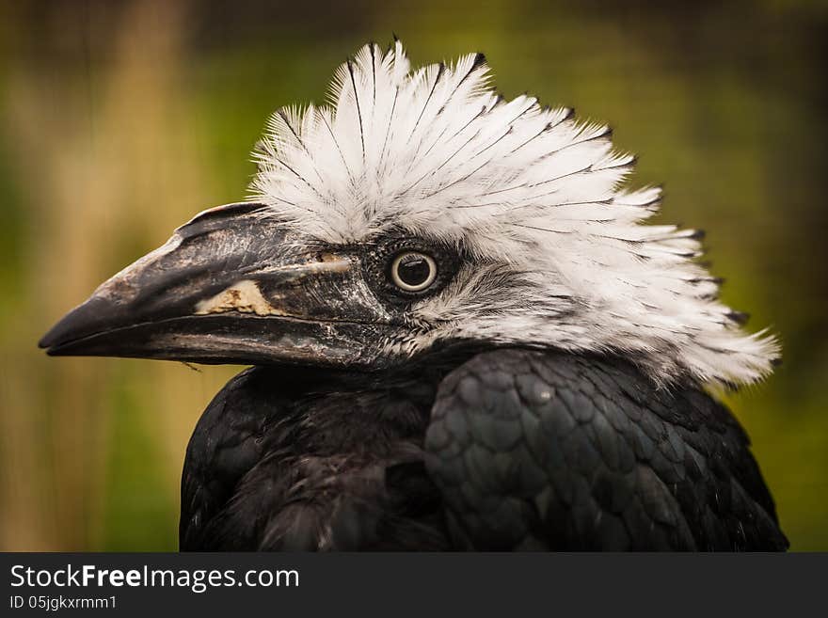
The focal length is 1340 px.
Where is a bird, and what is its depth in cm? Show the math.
Position in the image: (446, 338)
Endpoints: (124, 270), (762, 377)
Apparent size = sqrt((762 - 124)^2 + (377 - 270)^2) = 647 px
Physical size ≈ 16.5 cm
Depth = focal length * physical size / apparent size = 1340 * 16.5 / 647 = 34.2 cm
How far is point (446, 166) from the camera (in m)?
0.342
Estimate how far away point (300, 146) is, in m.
0.360
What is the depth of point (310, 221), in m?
0.345
